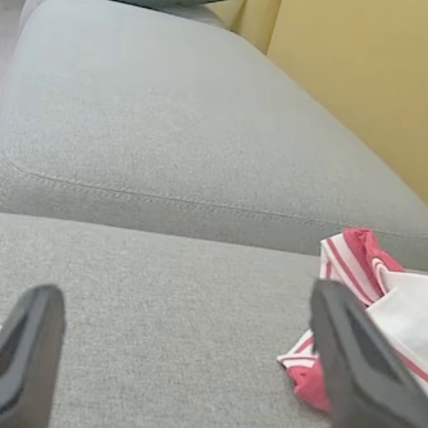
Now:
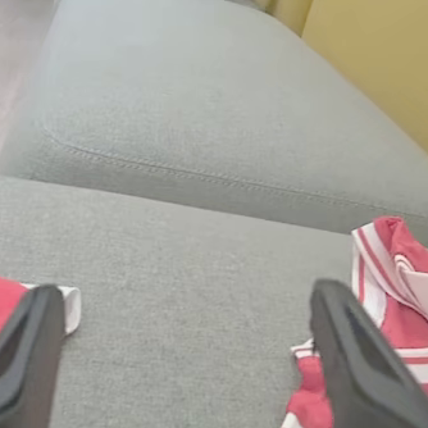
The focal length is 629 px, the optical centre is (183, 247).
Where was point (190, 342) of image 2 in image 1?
[150, 378]
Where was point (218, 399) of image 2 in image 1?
out of view
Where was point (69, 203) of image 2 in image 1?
[28, 235]
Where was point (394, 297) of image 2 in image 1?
hidden
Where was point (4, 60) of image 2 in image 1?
out of view
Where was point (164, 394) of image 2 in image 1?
out of view
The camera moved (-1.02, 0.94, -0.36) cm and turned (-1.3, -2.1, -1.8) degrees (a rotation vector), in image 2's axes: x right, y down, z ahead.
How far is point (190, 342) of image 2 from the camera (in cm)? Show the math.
In image 1: (150, 378)
Lens distortion: small
Without the rotation = (150, 378) rotated by (1.3, 2.1, 1.8) degrees = (169, 362)
Parallax in x = 169 - 190 = -21 px
Pixels from centre = 169 - 183 = -14 px
Depth = (focal length * move right - pixels from centre * move ahead) / parallax = (629 * (-1.02) - (-14) * (-0.36)) / (-21) = (-641.58 - 5.04) / (-21) = -646.62 / (-21) = 30.8 cm
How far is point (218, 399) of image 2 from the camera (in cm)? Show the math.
In image 1: out of view, so can't triangulate
Depth ~ 28.7 cm
